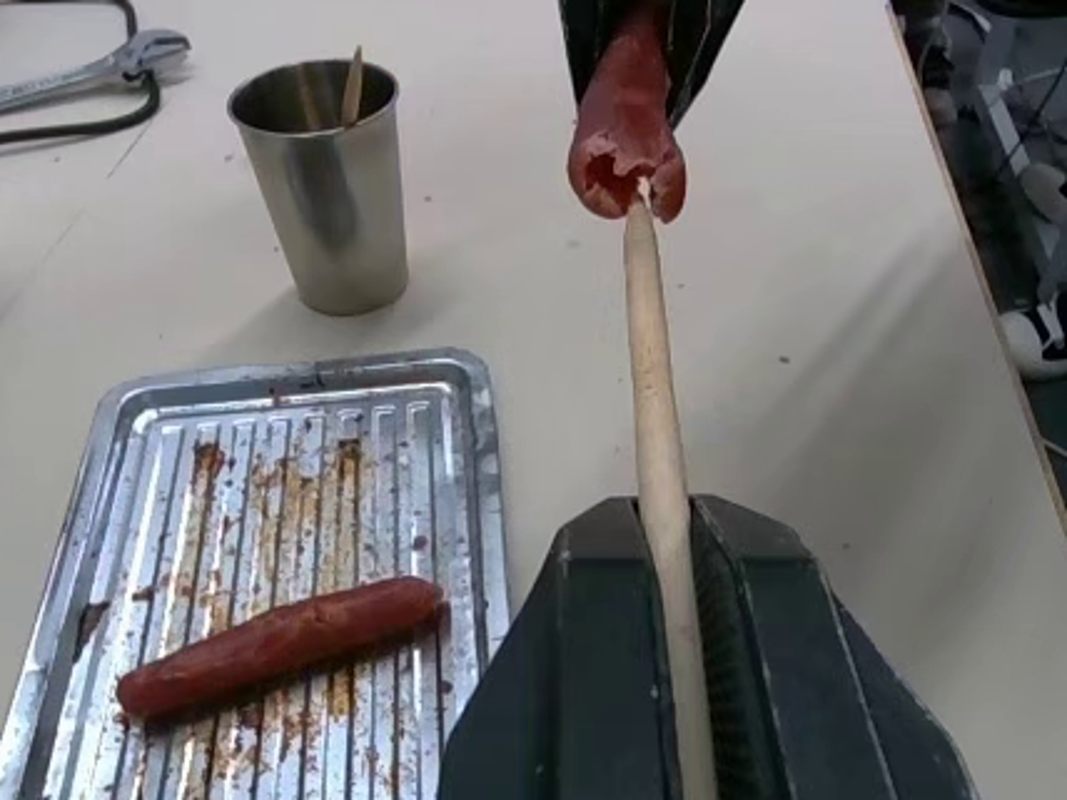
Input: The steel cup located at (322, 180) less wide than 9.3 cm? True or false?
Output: true
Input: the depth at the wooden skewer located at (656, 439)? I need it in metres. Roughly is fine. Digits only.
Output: 0.10
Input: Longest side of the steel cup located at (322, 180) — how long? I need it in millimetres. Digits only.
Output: 97
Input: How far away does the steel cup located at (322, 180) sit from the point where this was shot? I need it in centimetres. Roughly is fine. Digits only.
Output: 35
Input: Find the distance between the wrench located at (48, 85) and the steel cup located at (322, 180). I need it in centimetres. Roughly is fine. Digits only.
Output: 30
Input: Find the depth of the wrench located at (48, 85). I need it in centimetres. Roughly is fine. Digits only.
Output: 53
